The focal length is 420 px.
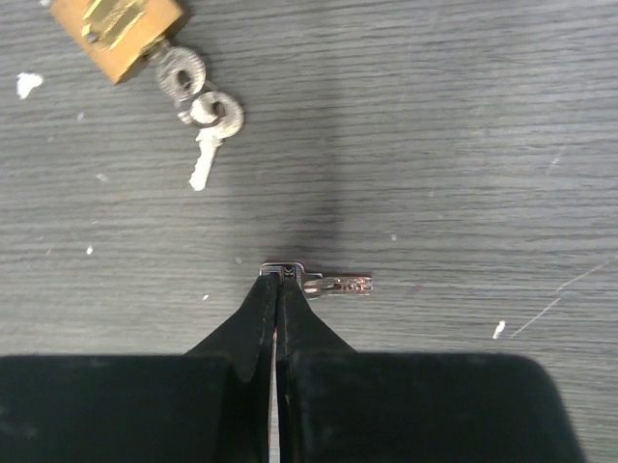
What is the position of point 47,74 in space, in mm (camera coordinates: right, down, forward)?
(-85, -51, 131)

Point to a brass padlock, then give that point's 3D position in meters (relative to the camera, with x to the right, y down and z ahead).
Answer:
(119, 24), at (-0.053, -0.058, 0.114)

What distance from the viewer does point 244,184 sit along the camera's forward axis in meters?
0.14

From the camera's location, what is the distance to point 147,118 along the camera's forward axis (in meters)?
0.13

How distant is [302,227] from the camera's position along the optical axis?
0.15 meters

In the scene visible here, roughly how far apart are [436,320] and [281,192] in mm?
75

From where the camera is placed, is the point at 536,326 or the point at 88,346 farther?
the point at 88,346

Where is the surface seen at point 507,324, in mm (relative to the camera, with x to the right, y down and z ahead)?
(72, 34, 156)

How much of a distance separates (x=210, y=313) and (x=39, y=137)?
0.09 meters

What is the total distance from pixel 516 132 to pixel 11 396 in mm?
133

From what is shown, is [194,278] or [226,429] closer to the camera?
[226,429]

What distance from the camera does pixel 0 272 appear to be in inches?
6.71

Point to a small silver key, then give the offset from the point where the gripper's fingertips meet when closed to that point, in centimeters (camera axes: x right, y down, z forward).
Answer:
[341,284], offset (2.4, -0.1, 0.4)

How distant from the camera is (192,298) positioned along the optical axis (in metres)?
0.17

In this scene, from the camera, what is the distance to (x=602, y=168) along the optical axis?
128mm

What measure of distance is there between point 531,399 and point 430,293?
123 millimetres

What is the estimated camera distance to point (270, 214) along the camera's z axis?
0.477ft

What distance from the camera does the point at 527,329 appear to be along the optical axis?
0.510 feet

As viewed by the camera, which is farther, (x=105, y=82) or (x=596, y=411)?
(x=596, y=411)
